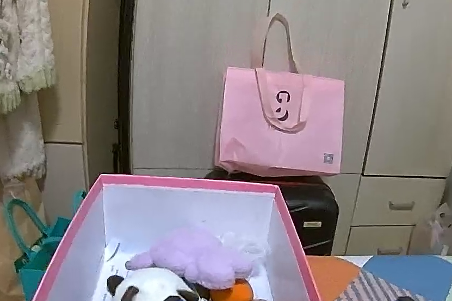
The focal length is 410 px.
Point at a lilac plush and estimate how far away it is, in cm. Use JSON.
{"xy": [194, 254], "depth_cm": 37.1}
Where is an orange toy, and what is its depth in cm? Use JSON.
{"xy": [240, 295], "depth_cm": 37.6}
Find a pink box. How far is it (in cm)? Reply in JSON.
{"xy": [128, 212], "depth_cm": 44.3}
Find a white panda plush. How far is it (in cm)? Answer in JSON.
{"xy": [137, 293], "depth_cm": 27.9}
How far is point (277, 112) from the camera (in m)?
1.016
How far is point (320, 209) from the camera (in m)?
1.030
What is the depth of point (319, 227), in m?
1.046
